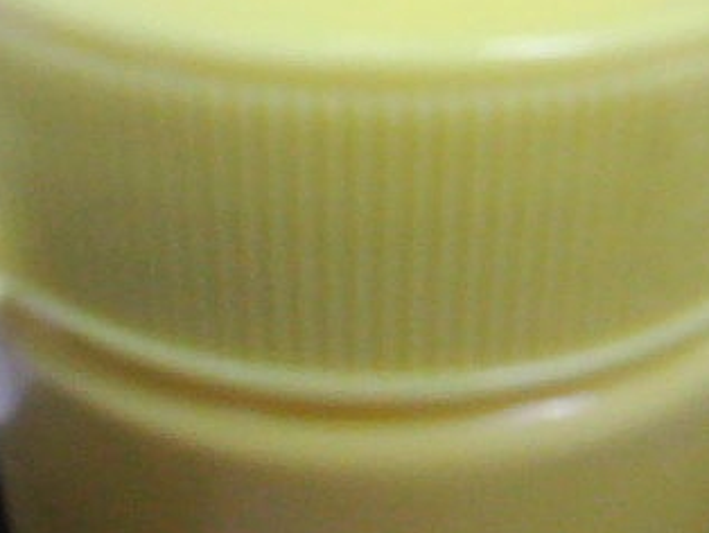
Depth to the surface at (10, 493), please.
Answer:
3.2 inches
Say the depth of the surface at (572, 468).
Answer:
2.6 inches
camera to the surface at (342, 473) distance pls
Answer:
2.5 inches
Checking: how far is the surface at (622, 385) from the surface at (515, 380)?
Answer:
0.4 inches
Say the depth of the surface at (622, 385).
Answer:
2.7 inches
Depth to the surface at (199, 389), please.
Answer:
2.5 inches
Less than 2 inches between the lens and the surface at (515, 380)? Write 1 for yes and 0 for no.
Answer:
0
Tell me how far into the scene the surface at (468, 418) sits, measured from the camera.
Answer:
2.5 inches
